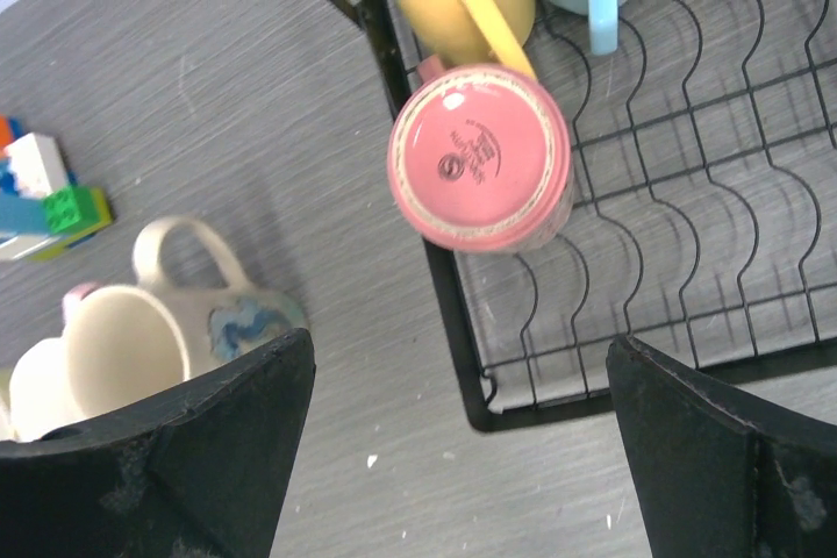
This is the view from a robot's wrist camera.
If you scatter-plot the objects' pixel coordinates on matplotlib's default y-up axes without inverting them, which of the pink cup at (480, 145) or the yellow cup at (473, 31) is plotted higher?
a: the pink cup
b: the yellow cup

a

If the photo is rotated 90 degrees clockwise, which ends up farther right: the yellow cup at (473, 31) or the pink cup at (480, 145)?
a: the yellow cup
b: the pink cup

a

